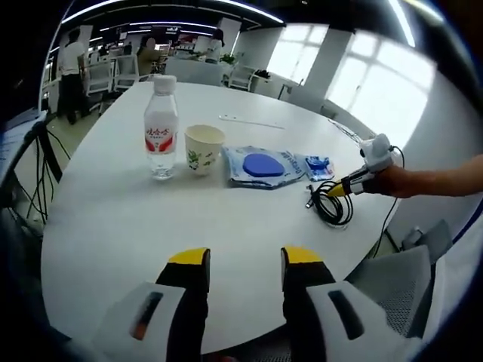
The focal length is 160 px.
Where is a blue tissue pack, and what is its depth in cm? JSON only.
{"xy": [318, 167], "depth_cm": 45.0}
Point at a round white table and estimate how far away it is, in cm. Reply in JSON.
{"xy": [112, 219], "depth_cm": 17.2}
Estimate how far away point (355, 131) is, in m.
2.072
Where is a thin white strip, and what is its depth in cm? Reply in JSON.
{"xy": [250, 121], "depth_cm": 58.9}
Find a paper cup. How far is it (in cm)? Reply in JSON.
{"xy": [203, 149], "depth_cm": 25.3}
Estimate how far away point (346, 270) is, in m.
0.229
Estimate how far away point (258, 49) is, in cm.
384.4
